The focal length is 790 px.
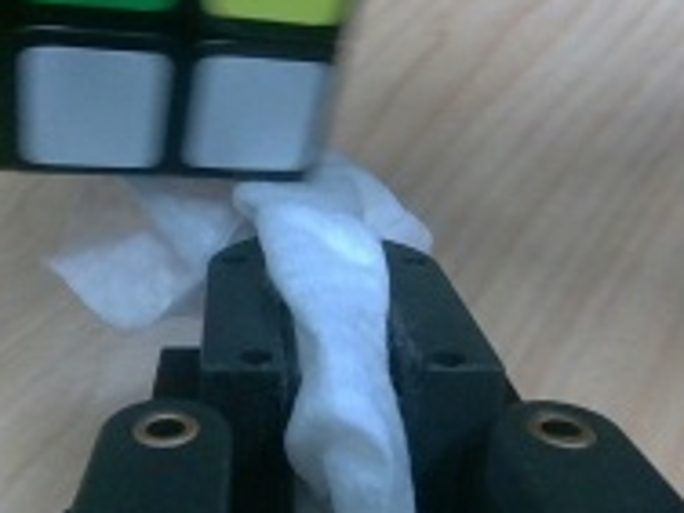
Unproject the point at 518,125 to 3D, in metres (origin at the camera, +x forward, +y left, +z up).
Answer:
(0.225, -0.047, 0.036)

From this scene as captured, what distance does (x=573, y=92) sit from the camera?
23.7cm

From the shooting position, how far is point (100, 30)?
0.08 meters

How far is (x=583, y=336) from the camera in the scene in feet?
0.59

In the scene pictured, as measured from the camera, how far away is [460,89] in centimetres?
23.4

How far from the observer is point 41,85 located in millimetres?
81

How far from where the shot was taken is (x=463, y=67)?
0.24 metres

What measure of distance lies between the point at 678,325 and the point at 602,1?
13.2cm

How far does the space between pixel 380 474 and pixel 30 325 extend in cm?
11.6

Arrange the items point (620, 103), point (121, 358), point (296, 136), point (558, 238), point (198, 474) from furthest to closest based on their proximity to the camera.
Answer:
point (620, 103)
point (558, 238)
point (121, 358)
point (296, 136)
point (198, 474)

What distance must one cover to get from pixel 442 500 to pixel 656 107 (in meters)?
0.19

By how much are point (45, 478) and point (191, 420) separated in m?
0.09

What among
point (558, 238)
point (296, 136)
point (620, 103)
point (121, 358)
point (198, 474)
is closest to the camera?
point (198, 474)

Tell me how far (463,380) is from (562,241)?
127 millimetres

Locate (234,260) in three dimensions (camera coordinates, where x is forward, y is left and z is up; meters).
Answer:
(0.100, 0.014, 0.000)

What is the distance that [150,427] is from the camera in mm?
71

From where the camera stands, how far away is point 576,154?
0.718ft

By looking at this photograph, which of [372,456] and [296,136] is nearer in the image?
[372,456]

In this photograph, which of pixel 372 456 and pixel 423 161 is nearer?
pixel 372 456

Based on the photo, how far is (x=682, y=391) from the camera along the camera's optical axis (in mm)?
172

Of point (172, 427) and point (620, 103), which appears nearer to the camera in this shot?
point (172, 427)

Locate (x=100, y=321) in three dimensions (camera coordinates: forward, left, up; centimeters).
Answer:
(16.8, 5.3, -1.4)

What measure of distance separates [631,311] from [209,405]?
13.3 centimetres
